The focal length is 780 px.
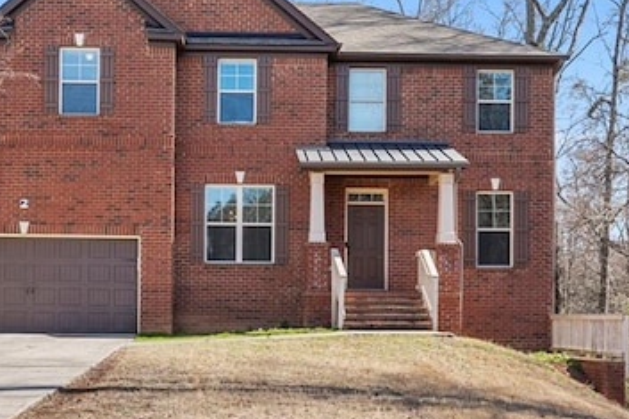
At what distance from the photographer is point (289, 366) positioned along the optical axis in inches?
405

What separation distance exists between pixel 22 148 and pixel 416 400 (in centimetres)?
1006

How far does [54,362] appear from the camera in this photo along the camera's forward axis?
1044cm

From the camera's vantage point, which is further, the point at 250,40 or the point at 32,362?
the point at 250,40

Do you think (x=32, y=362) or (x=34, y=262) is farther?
(x=34, y=262)

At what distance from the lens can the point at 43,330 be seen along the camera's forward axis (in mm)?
15194

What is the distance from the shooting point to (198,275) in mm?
15907

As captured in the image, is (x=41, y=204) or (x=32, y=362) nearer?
(x=32, y=362)

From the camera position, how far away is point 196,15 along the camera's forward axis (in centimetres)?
1677

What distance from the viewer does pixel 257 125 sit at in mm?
16388

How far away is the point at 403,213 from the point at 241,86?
4367 millimetres

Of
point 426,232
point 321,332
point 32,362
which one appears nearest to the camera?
point 32,362

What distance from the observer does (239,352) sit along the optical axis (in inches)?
450

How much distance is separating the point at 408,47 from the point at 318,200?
4254mm

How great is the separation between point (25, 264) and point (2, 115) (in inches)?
120

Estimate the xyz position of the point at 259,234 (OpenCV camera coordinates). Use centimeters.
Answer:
(-116, 52, 1617)

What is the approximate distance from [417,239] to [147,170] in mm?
5899

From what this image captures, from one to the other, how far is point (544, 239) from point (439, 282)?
3.22m

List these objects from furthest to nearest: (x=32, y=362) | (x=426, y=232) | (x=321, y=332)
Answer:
1. (x=426, y=232)
2. (x=321, y=332)
3. (x=32, y=362)

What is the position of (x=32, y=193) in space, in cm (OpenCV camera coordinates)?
(-564, -33, 1517)

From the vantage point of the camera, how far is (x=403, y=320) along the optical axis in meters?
15.3

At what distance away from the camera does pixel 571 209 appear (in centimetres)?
2279

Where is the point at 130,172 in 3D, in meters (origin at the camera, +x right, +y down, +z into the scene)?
(-3.69, -0.76, 15.46)
